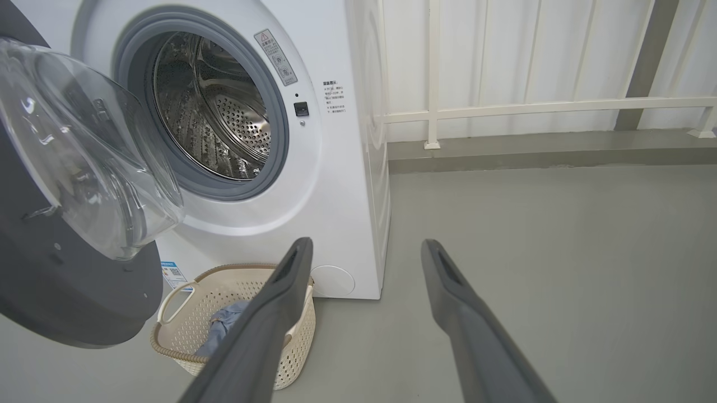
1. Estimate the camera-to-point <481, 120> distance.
Approx. 1.263 metres.
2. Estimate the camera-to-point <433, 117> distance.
Approx. 1.185 metres.
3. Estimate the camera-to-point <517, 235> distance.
Approx. 0.791 metres.
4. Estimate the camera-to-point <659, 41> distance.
Approx. 0.926 metres.
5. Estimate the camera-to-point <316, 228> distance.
Approx. 0.550 metres.
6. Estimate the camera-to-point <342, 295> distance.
Approx. 0.640 metres.
